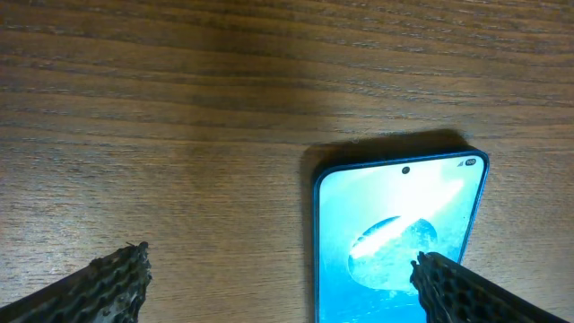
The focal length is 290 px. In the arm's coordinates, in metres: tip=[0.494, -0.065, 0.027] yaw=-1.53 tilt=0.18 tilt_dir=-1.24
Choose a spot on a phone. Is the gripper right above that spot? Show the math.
Phone: pixel (395, 207)
Where the gripper would land: (272, 209)
Offset right in the image ≈ 0.052 m
Offset up in the image ≈ 0.002 m
Image right, in the arm's axes = (cos(yaw), sin(yaw)) = (cos(-1.53), sin(-1.53)) = (0.041, -0.999)
Image up, in the arm's axes = (-sin(yaw), cos(yaw)) = (0.999, 0.041)
Move = offset right × image right + offset up × image up = 0.052 × (0.041, -0.999) + 0.002 × (0.999, 0.041) = (0.004, -0.052) m
New position = tip + move = (0.494, -0.065) + (0.004, -0.052) = (0.498, -0.117) m
Length of the move = √(0.004² + (-0.052)²) = 0.052 m
Lined up (within 0.02 m)? 0.052 ≥ 0.02, so no
